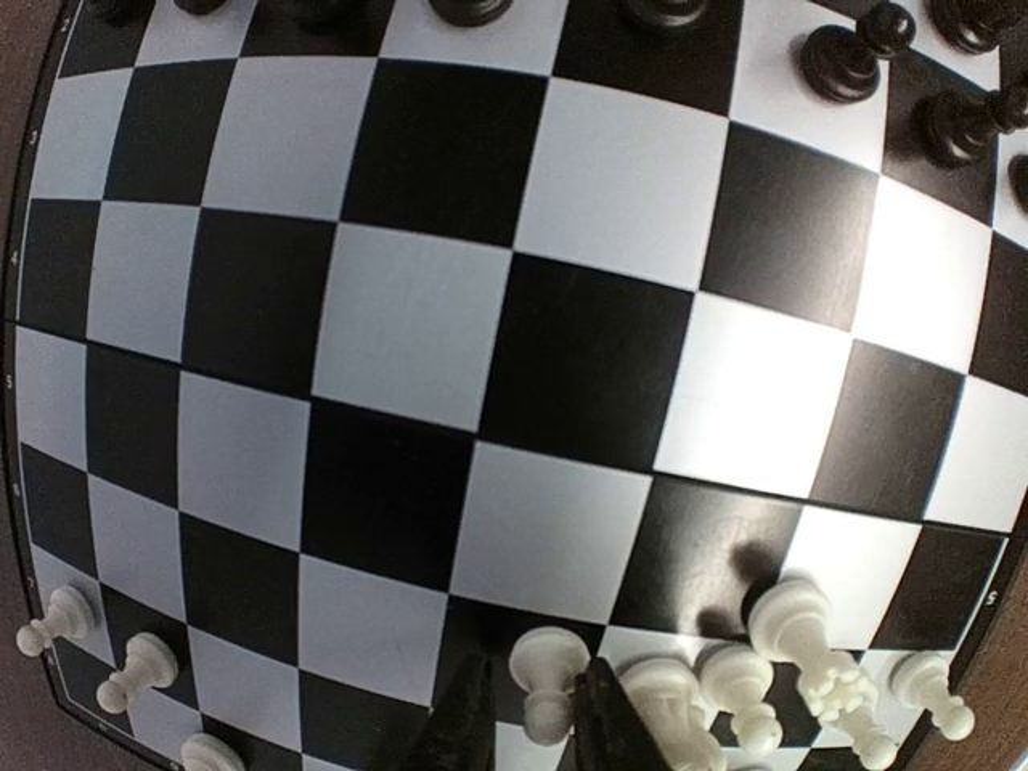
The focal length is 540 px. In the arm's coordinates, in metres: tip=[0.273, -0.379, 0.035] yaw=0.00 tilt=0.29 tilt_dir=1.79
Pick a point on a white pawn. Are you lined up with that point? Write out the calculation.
White pawn: at (551, 654)
Spot straight below the gripper: (534, 681)
Error right in the picture: about 0.003 m
Error up in the picture: about 0.007 m
Picture right, in the arm's axes = (cos(yaw), sin(yaw)) = (cos(0.00), sin(0.00)) = (1.000, 0.000)
Picture up, in the arm's axes = (-sin(yaw), cos(yaw)) = (0.000, 1.000)
Move = error right * picture right + error up * picture up = 0.003 * (1.000, 0.000) + 0.007 * (0.000, 1.000) = (0.003, 0.007) m
Goal = tip + move = (0.273, -0.379) + (0.003, 0.007) = (0.276, -0.372) m
Distance to move = sqrt(0.003^2 + 0.007^2) = 0.008 m
Lined up (within 0.02 m)? 0.008 < 0.02, so yes
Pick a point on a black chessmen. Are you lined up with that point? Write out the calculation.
Black chessmen: at (840, 68)
Spot straight below the gripper: (534, 681)
Error right in the picture: about 0.053 m
Error up in the picture: about 0.113 m
Picture right, in the arm's axes = (cos(yaw), sin(yaw)) = (cos(0.00), sin(0.00)) = (1.000, 0.000)
Picture up, in the arm's axes = (-sin(yaw), cos(yaw)) = (0.000, 1.000)
Move = error right * picture right + error up * picture up = 0.053 * (1.000, 0.000) + 0.113 * (0.000, 1.000) = (0.053, 0.113) m
Goal = tip + move = (0.273, -0.379) + (0.053, 0.113) = (0.326, -0.266) m
Distance to move = sqrt(0.053^2 + 0.113^2) = 0.125 m
Lined up (within 0.02 m)? 0.125 >= 0.02, so no
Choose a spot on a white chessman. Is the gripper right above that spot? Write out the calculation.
White chessman: at (81, 622)
Spot straight below the gripper: (534, 681)
Error right in the picture: about -0.125 m
Error up in the picture: about -0.010 m, after correcting for the viewing angle (in raw pixels, the point is above the landing spot)
Picture right, in the arm's axes = (cos(yaw), sin(yaw)) = (cos(0.00), sin(0.00)) = (1.000, 0.000)
Picture up, in the arm's axes = (-sin(yaw), cos(yaw)) = (0.000, 1.000)
Move = error right * picture right + error up * picture up = -0.125 * (1.000, 0.000) + (-0.010) * (0.000, 1.000) = (-0.125, -0.010) m
Goal = tip + move = (0.273, -0.379) + (-0.125, -0.010) = (0.148, -0.389) m
Distance to move = sqrt((-0.125)^2 + (-0.010)^2) = 0.125 m
Lined up (within 0.02 m)? 0.125 >= 0.02, so no
